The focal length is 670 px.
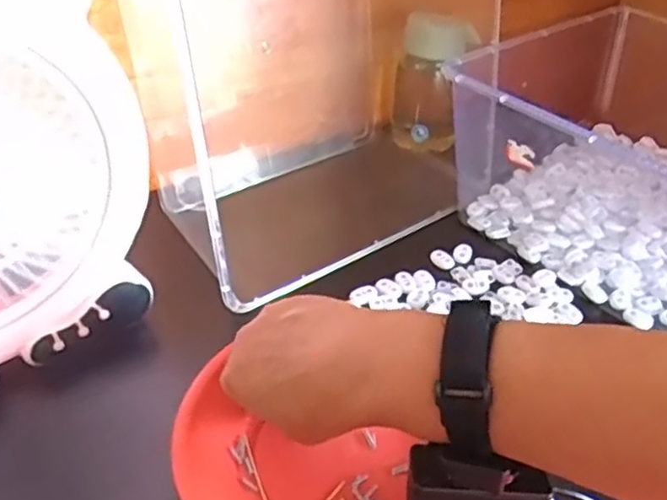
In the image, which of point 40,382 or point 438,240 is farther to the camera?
point 438,240

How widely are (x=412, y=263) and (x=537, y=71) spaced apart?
13.34 inches

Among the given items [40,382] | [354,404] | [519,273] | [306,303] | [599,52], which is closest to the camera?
[354,404]

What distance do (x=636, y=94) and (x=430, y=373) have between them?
63.5 centimetres

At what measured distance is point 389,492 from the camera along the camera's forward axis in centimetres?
38.9

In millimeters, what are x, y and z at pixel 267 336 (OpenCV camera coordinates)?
(-36, 47, 371)

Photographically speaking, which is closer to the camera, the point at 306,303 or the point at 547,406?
the point at 547,406

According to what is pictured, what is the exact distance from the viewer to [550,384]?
11.61 inches

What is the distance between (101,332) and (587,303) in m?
0.37

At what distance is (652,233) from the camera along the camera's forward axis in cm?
57.4

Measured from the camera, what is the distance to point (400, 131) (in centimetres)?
72.5

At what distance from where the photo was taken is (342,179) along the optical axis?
66.9 cm

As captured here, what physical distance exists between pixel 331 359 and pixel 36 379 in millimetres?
230

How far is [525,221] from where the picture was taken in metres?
0.60

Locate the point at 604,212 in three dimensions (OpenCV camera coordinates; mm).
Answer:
(249, -34, 595)

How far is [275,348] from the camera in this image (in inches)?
14.33

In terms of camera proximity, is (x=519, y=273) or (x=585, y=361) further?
(x=519, y=273)

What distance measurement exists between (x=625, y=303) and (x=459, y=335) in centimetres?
26.9

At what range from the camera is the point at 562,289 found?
1.747 ft

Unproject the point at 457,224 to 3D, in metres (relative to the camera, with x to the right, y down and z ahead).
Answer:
(0.115, -0.023, 0.609)

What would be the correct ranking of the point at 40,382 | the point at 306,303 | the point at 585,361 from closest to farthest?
the point at 585,361, the point at 306,303, the point at 40,382

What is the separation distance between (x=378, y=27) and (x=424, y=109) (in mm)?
111

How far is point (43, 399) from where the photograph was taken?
46.7 cm
